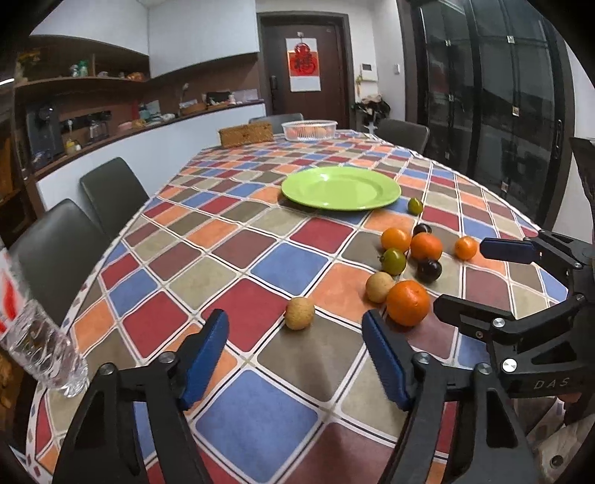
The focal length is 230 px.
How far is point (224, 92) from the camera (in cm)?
173.9
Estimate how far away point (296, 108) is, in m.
2.152
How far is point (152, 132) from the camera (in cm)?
129.2
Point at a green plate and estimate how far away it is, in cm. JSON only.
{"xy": [340, 188], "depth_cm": 41.8}
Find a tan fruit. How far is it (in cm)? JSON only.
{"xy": [299, 313], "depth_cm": 17.9}
